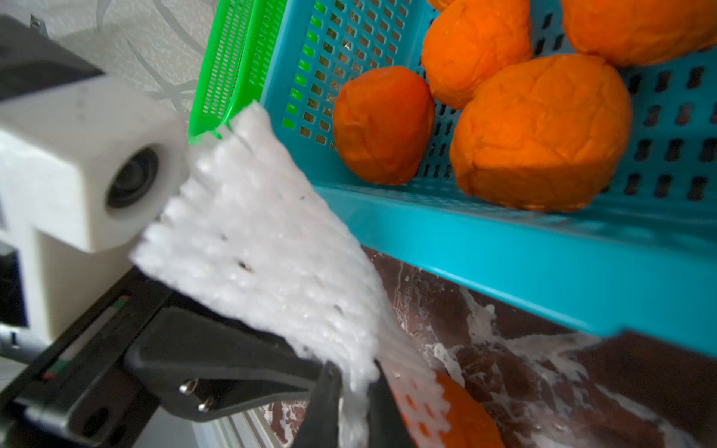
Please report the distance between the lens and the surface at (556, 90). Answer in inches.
3.7
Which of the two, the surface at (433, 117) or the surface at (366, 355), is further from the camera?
surface at (433, 117)
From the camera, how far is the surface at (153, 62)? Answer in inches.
24.4
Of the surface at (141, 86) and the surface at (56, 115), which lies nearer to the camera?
surface at (56, 115)
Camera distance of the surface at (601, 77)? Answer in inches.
3.7
